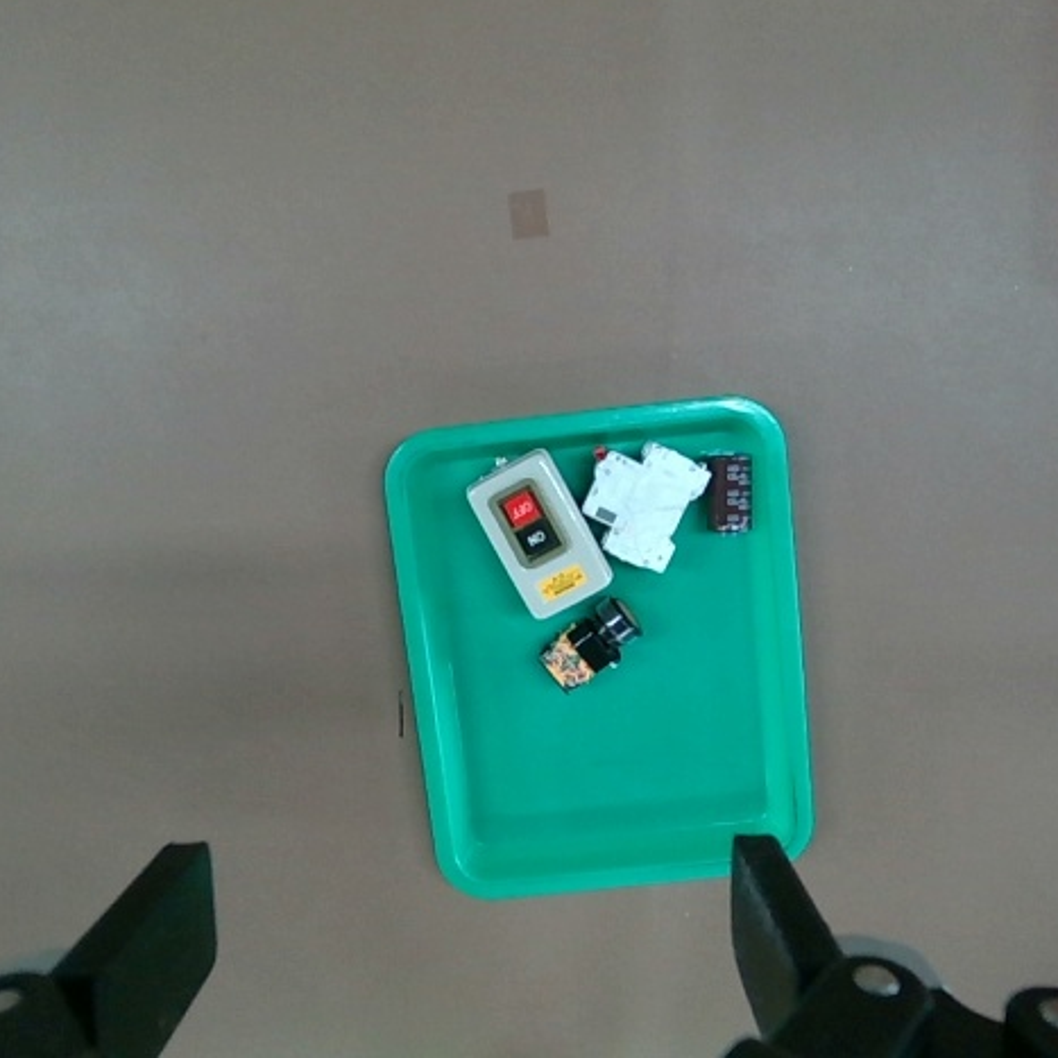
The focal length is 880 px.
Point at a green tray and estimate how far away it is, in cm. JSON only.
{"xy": [612, 785], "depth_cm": 62.8}
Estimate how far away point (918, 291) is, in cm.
56.7
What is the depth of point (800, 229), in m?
0.562
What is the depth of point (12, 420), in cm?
59.5
